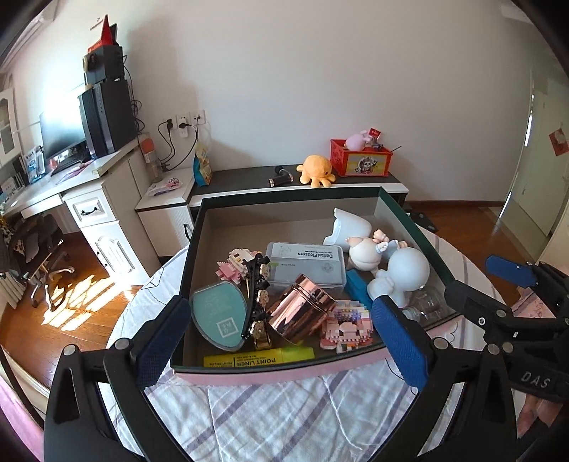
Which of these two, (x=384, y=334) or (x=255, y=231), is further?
(x=255, y=231)

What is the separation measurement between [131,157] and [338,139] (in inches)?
47.30

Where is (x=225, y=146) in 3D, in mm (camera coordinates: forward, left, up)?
(1200, 320, 514)

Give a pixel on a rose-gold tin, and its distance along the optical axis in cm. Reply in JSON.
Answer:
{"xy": [302, 315], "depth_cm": 17.5}

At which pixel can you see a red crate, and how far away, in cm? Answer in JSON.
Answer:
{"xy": [359, 162], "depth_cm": 113.2}

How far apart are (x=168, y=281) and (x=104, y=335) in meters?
1.106

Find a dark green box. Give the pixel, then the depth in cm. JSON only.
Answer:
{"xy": [194, 256], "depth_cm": 23.2}

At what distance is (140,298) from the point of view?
0.235 metres

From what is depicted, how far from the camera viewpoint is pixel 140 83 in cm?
83.9

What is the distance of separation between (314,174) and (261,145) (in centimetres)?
40.0

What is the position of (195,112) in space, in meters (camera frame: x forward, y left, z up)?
(1.032, 0.474, 0.686)

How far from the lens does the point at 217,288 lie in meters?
0.207

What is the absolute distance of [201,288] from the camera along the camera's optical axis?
20.4 cm

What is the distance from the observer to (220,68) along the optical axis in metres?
0.898

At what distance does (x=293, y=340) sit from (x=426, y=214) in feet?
6.325

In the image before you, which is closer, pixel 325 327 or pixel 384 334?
pixel 384 334

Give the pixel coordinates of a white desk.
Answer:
[89,199]

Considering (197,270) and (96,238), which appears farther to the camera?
(96,238)

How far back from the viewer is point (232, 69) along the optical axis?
0.913 metres

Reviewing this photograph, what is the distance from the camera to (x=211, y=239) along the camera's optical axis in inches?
11.58

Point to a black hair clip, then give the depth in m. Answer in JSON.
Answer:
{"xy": [254, 295], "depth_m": 0.194}

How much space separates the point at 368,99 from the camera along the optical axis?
1089mm

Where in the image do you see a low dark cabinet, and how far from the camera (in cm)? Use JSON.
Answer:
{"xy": [245, 176], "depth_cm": 119.7}
